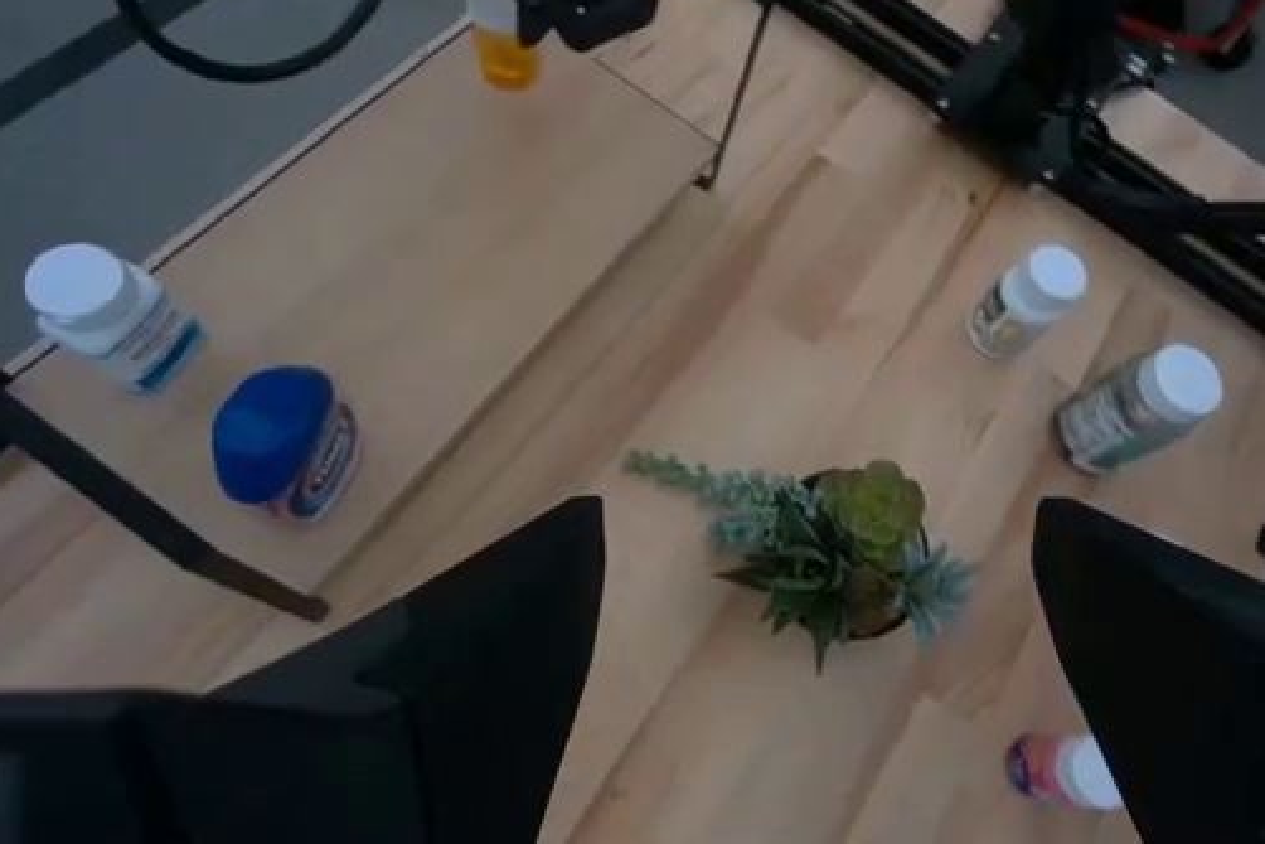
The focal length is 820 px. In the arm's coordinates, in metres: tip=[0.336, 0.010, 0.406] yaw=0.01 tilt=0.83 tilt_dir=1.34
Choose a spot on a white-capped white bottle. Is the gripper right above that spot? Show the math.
White-capped white bottle: pixel (104, 306)
Going straight down, the gripper lands at: (599, 732)
Gap right in the image ≈ -0.252 m
Gap up in the image ≈ 0.172 m
Image right, in the arm's axes = (cos(yaw), sin(yaw)) = (cos(0.01), sin(0.01)) = (1.000, 0.010)
Image up, in the arm's axes = (-sin(yaw), cos(yaw)) = (-0.010, 1.000)
Move = gap right * image right + gap up * image up = -0.252 * (1.000, 0.010) + 0.172 * (-0.010, 1.000) = (-0.254, 0.169) m
Target = tip + move = (0.336, 0.010) + (-0.254, 0.169) = (0.082, 0.179) m
Distance to move = sqrt((-0.254)^2 + 0.169^2) = 0.305 m
Lined up (within 0.02 m)? 0.305 >= 0.02, so no
